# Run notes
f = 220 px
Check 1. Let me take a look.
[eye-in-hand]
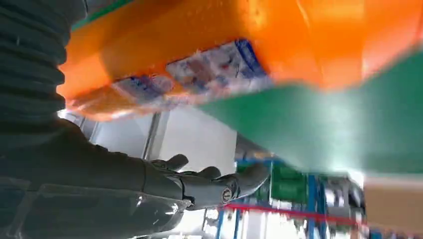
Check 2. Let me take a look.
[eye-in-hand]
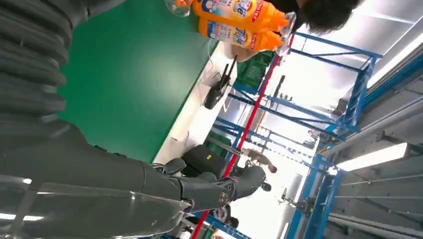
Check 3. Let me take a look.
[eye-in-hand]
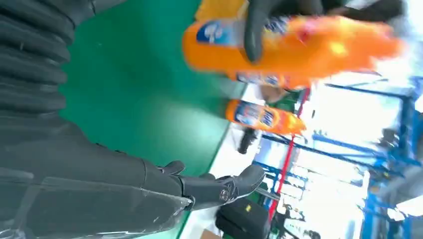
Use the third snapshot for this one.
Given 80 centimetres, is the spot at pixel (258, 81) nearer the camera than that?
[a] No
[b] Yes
[b] Yes
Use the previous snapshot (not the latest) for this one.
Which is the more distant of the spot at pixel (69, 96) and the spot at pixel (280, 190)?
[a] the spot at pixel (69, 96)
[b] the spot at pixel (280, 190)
[b] the spot at pixel (280, 190)
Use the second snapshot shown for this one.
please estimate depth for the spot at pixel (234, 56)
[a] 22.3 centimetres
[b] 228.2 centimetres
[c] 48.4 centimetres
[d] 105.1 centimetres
[d] 105.1 centimetres
